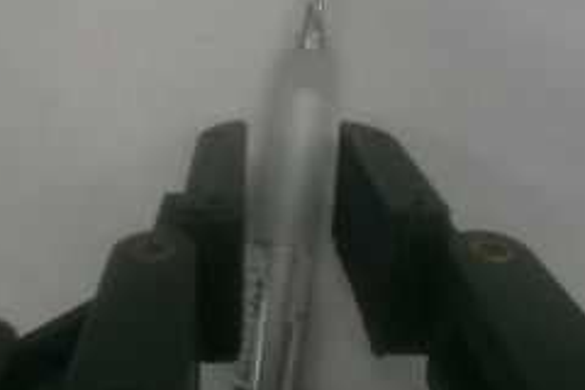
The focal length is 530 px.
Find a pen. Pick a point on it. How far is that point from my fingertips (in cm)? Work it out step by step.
Where the fingertips would meet: pixel (284, 157), depth ≈ 11.2 cm
Pen: pixel (283, 223), depth ≈ 10.3 cm
Forward = object depth − fingertip depth = 10.3 − 11.2 = -0.9 cm
Right of the fingertips ≈ -0.1 cm
Down from the fingertips ≈ 1.2 cm
Total distance = √(forward² + right² + down²) = √((-0.9)² + (-0.1)² + 1.2²) = 1.5 cm
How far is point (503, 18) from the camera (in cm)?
11.8
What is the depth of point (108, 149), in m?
0.117
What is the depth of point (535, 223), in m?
0.111
